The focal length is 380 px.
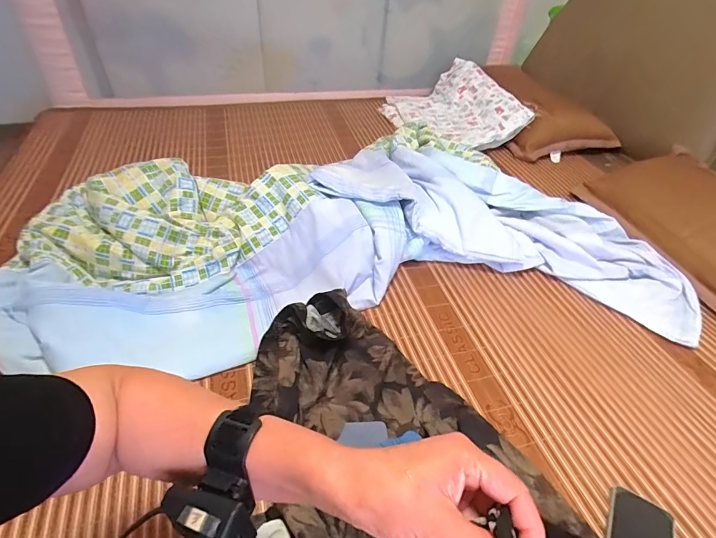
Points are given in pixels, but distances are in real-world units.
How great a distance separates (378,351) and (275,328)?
7.42 inches

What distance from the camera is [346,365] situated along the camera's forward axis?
659 millimetres

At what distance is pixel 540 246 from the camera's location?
93.3cm

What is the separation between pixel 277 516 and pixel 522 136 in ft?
4.328

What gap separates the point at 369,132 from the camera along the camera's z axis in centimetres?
146.0

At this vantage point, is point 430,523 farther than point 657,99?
No

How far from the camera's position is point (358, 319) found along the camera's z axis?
0.728 meters

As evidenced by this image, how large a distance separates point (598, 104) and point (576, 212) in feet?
2.921

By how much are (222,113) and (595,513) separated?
5.250ft

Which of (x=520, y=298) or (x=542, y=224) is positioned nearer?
(x=520, y=298)

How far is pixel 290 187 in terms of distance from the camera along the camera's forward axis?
0.893 meters

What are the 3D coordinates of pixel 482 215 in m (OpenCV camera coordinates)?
(0.304, -0.131, 0.943)

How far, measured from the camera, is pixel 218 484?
0.915 feet

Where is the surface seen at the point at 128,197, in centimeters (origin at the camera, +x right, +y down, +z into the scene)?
(-52.5, -16.3, 87.9)

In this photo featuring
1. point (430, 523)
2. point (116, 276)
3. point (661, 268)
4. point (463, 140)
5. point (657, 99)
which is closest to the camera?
point (430, 523)

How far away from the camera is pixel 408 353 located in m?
0.736

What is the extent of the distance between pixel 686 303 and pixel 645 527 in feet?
1.786

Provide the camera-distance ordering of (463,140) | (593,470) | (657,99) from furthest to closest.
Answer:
1. (657,99)
2. (463,140)
3. (593,470)

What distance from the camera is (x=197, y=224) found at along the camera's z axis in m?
0.890

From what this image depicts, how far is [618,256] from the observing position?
938 millimetres

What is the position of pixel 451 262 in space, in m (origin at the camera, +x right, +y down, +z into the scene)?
(0.227, -0.016, 0.935)

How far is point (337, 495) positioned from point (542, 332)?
68.8cm
